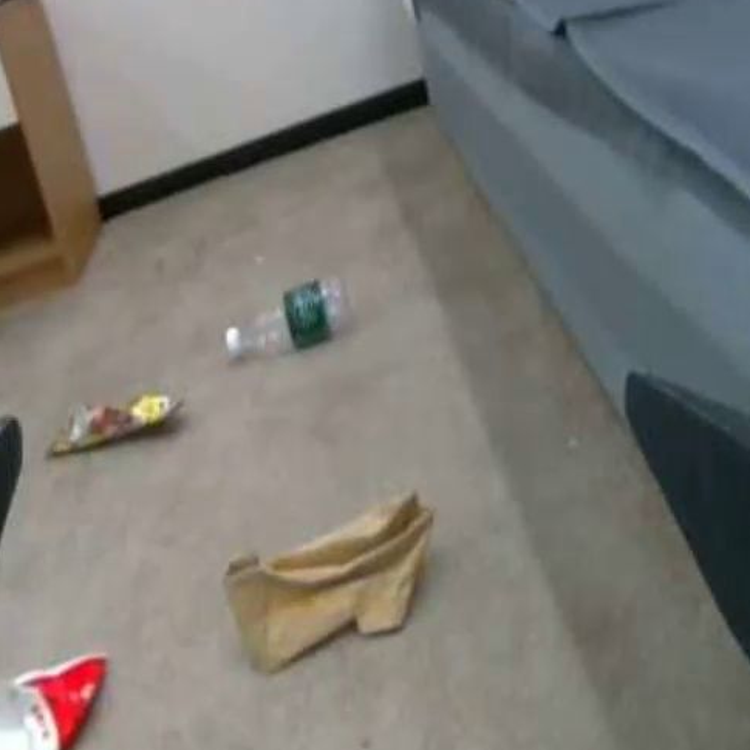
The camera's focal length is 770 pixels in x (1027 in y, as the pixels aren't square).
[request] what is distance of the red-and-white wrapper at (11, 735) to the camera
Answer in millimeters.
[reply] It's about 657 millimetres away.
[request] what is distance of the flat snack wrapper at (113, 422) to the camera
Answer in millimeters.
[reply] It's about 1058 millimetres away.
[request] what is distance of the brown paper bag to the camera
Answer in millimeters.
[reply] It's about 662 millimetres away.
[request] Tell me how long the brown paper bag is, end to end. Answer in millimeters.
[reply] Best guess, 173 millimetres.
